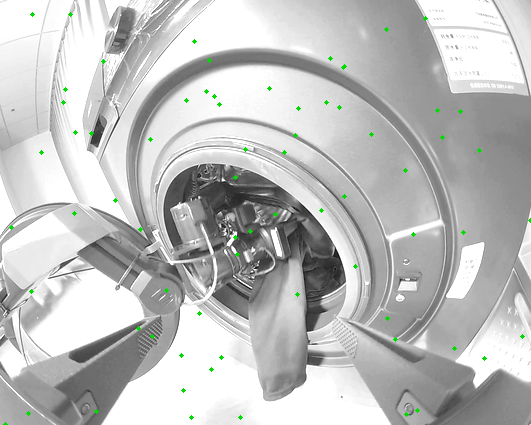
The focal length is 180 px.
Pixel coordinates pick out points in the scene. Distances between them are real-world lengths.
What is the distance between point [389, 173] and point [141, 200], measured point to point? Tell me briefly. Just about 35.2 centimeters.
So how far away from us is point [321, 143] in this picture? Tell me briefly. Depth: 12.1 centimeters.
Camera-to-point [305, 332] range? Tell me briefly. Estimated at 23.9 centimeters.
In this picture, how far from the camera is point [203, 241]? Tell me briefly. Depth: 21.6 centimeters.
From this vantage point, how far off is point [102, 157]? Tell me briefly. Roughly 27.8 centimeters from the viewpoint.
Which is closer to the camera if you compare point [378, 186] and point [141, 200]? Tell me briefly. point [378, 186]
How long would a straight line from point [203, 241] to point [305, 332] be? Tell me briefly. Around 20.0 centimeters.
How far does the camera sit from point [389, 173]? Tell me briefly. 10.7 centimeters, roughly.
